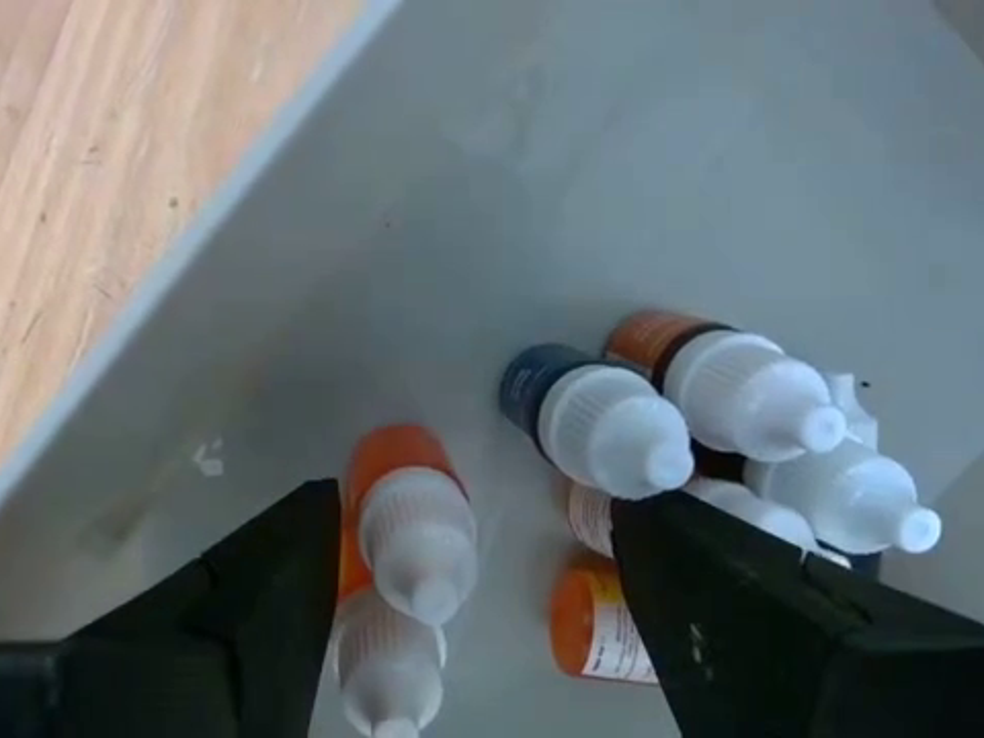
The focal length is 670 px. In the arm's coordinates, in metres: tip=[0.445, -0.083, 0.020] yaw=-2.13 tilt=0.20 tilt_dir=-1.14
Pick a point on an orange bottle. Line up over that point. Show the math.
Orange bottle: pixel (402, 521)
Spot straight below the gripper: (470, 491)
Offset right in the picture ≈ -0.013 m
Offset up in the picture ≈ 0.001 m
Picture right, in the arm's axes = (cos(yaw), sin(yaw)) = (cos(-2.13), sin(-2.13)) = (-0.531, -0.848)
Picture up, in the arm's axes = (-sin(yaw), cos(yaw)) = (0.848, -0.531)
Move = offset right * picture right + offset up * picture up = -0.013 * (-0.531, -0.848) + 0.001 * (0.848, -0.531) = (0.008, 0.010) m
New position = tip + move = (0.445, -0.083) + (0.008, 0.010) = (0.453, -0.073) m
Distance to move = sqrt(0.008^2 + 0.010^2) = 0.013 m
Lined up to begin with (within 0.02 m)? 0.013 < 0.02, so yes
